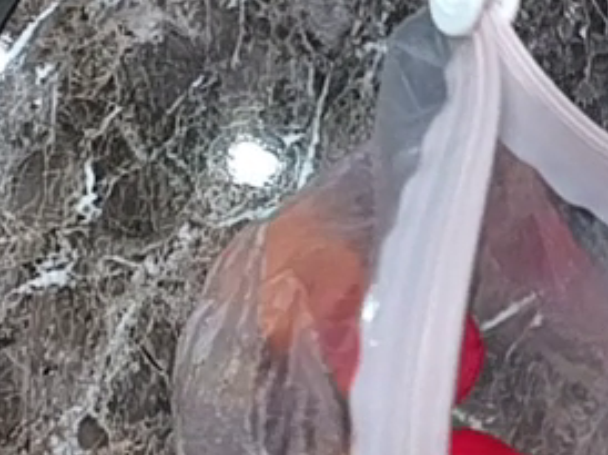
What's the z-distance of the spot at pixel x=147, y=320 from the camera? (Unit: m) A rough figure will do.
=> Looks like 0.38m.
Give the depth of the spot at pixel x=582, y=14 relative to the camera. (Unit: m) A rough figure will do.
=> The spot at pixel x=582, y=14 sits about 0.53m away.
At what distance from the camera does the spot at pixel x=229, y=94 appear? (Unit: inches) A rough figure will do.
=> Its depth is about 17in.
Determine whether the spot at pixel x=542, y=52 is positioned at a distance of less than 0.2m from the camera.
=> no
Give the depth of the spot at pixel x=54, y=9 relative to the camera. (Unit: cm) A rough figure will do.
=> Depth: 40cm.
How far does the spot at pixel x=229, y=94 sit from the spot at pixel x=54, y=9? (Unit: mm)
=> About 111mm, straight-line.
